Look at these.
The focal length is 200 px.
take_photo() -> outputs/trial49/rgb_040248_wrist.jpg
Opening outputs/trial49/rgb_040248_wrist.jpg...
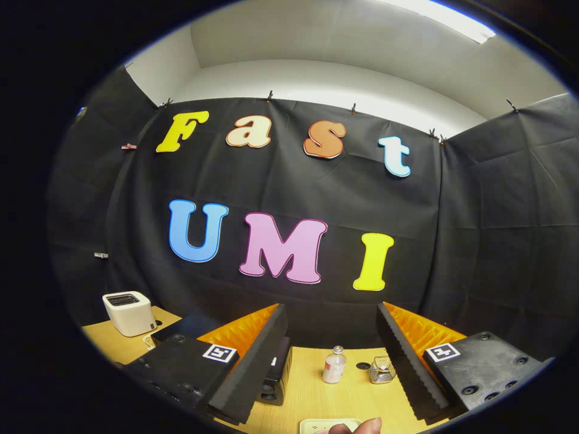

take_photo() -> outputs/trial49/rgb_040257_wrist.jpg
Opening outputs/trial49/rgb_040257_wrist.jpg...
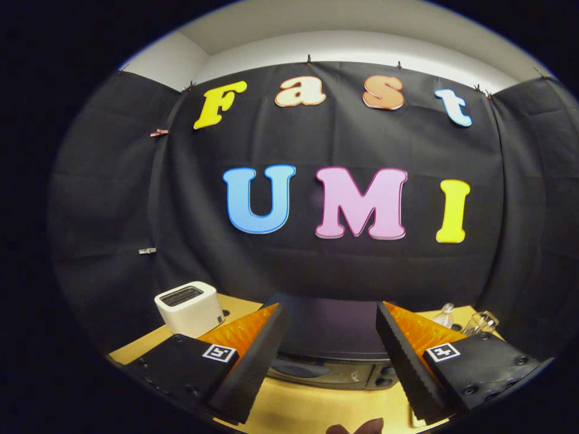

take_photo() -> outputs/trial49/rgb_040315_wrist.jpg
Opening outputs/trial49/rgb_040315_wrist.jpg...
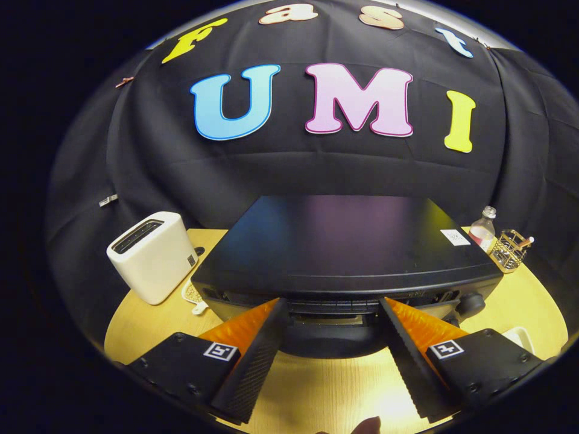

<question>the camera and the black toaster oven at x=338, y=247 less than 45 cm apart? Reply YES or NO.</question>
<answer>YES</answer>
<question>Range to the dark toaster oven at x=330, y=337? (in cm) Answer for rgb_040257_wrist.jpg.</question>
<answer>Depth: 28.4 cm.</answer>
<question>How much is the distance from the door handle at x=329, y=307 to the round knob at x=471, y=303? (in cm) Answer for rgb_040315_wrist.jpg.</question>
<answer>The distance is about 15.0 cm.</answer>
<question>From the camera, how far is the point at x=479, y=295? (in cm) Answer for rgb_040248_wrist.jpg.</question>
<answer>Estimated at 47.7 cm.</answer>
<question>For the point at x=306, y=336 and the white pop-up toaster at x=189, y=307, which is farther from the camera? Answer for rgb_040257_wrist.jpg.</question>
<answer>The white pop-up toaster at x=189, y=307 is the farther one.</answer>
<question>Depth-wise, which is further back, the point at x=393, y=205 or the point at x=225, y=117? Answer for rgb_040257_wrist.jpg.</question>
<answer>The point at x=225, y=117, by depth.</answer>
